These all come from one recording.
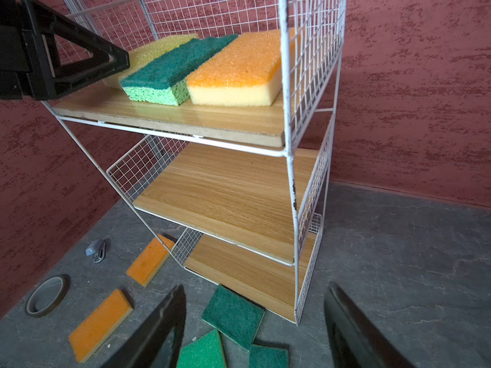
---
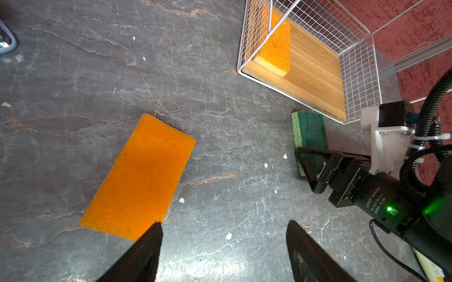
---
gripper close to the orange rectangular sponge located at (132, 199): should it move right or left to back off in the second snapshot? right
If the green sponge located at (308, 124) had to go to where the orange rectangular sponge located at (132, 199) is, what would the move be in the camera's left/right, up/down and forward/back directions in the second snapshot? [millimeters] left: 253 millimeters, then down: 83 millimeters, then back: 144 millimeters
